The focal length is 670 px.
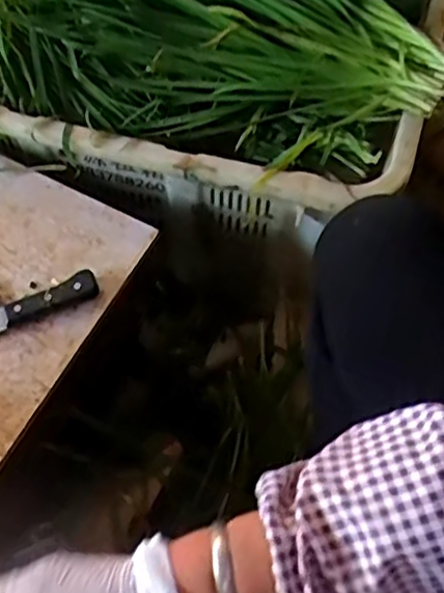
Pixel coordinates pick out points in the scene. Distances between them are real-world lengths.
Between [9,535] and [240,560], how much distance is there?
1.194ft

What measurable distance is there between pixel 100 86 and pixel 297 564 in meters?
0.554

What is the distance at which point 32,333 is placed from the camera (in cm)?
65.9

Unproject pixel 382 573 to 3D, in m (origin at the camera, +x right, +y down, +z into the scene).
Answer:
(0.088, 0.154, 0.390)

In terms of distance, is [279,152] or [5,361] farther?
[279,152]

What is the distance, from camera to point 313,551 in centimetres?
39.4

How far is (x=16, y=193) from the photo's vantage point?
725 mm

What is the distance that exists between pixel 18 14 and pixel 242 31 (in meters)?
0.262

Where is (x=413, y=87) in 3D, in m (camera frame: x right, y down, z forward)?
(0.189, -0.207, 0.678)

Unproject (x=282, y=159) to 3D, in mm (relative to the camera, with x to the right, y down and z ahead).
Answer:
(65, -149, 733)

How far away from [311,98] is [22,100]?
32.2 centimetres

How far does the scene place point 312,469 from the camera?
42.3cm

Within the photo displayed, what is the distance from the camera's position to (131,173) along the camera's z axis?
76.0cm

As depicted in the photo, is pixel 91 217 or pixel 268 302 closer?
pixel 91 217

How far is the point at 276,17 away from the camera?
693 mm

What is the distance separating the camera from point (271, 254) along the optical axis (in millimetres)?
838

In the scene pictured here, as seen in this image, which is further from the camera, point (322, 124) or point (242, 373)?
point (242, 373)

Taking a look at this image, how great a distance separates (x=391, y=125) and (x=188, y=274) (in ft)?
1.089

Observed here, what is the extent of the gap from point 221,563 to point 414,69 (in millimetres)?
505

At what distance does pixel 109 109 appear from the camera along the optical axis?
75.1cm

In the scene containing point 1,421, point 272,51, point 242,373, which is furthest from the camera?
point 242,373

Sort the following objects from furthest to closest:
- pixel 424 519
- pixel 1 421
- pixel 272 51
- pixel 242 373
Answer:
1. pixel 242 373
2. pixel 272 51
3. pixel 1 421
4. pixel 424 519

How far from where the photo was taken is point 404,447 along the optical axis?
411mm
